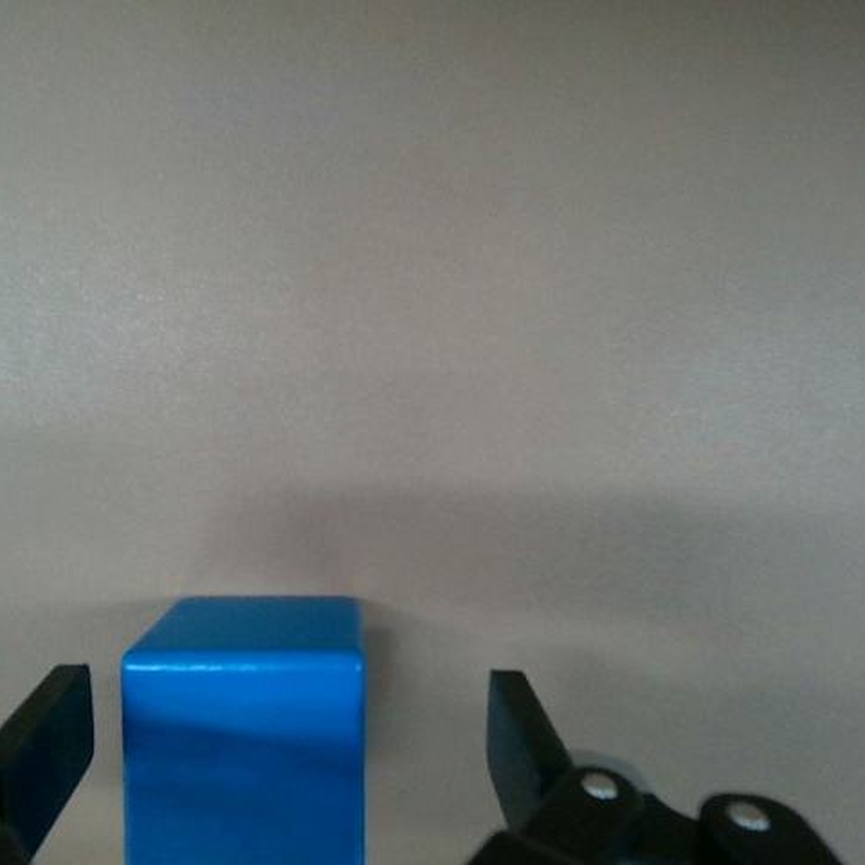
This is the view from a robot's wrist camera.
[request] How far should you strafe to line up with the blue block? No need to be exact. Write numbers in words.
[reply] One centimetre left
